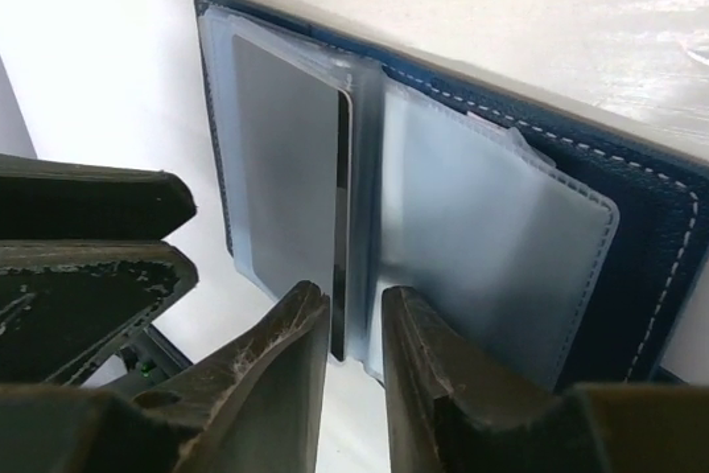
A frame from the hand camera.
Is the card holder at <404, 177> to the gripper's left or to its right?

Right

